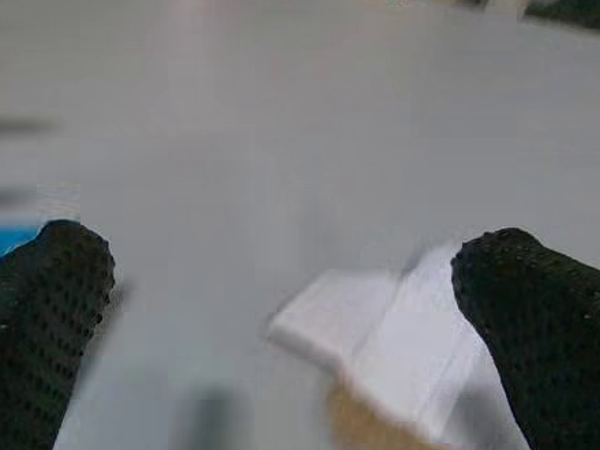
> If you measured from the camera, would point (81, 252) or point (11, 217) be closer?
Point (81, 252) is closer to the camera.
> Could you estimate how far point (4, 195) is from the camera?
The camera is 231 millimetres from point (4, 195).
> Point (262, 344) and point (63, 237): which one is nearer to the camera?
Point (63, 237) is closer to the camera.
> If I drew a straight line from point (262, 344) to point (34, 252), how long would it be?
About 110 millimetres, straight-line.
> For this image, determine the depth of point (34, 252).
Somewhere near 82 millimetres.
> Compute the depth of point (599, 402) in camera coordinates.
I'd say 73 millimetres.
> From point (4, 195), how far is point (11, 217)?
Looks like 18 millimetres.
